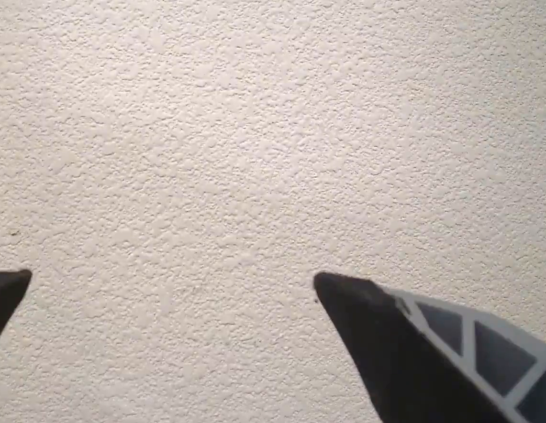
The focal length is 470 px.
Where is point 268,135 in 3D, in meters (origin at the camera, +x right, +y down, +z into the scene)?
(0.000, -0.043, 0.272)

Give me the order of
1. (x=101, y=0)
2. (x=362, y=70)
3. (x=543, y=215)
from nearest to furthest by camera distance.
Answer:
(x=101, y=0) → (x=362, y=70) → (x=543, y=215)

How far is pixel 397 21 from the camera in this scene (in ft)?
0.931

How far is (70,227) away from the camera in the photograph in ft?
0.829

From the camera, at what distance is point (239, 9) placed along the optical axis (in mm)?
265

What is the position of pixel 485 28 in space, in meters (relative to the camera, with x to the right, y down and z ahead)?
(0.137, -0.113, 0.295)

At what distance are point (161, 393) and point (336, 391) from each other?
4.02 inches

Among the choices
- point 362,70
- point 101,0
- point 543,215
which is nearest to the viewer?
point 101,0

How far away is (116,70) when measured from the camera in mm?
253

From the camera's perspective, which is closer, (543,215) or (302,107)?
(302,107)

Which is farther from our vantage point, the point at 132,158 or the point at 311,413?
the point at 311,413

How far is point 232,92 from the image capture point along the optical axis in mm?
267

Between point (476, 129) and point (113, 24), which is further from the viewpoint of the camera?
point (476, 129)

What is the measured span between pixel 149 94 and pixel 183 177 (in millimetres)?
53

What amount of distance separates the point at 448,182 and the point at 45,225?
0.786 feet

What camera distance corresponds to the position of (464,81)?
294mm

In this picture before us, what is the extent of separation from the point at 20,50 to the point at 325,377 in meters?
0.264

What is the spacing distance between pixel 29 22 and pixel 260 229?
0.184 metres

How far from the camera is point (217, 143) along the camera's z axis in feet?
0.875

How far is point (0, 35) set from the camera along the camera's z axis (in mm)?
238

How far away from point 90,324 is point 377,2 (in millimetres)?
257

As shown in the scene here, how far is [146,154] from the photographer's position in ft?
0.850

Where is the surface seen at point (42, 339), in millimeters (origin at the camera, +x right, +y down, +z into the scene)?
(-129, 77, 253)
